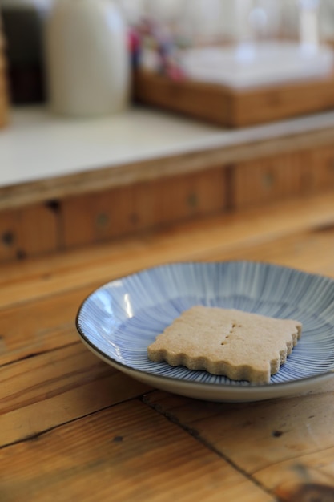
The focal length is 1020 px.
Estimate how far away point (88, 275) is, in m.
0.63
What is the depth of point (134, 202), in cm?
70.7
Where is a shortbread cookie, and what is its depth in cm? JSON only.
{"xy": [227, 342], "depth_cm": 48.8}
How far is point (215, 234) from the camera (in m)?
0.70
